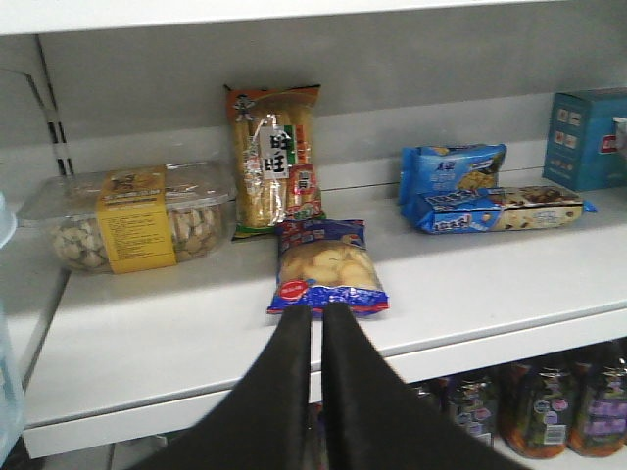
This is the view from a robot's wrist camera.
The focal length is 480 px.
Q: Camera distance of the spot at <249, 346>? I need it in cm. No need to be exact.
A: The depth of the spot at <249, 346> is 45 cm.
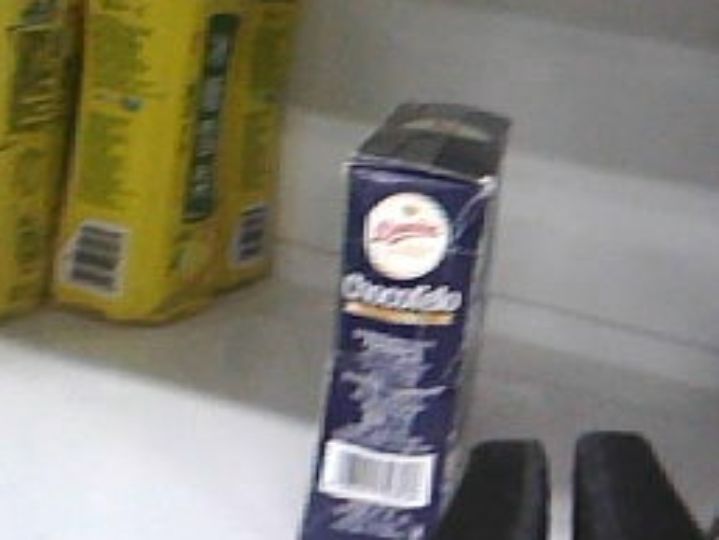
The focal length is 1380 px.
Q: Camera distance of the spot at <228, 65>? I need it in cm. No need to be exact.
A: The depth of the spot at <228, 65> is 62 cm.
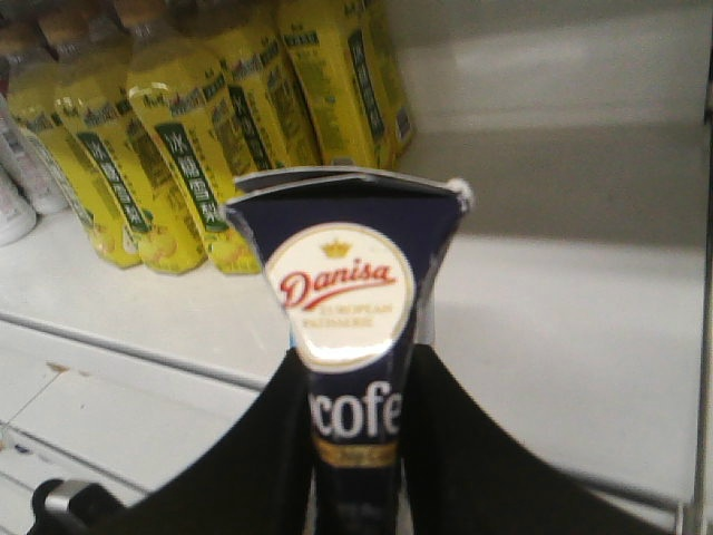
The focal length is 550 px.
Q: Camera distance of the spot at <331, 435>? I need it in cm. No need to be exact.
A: The depth of the spot at <331, 435> is 8 cm.
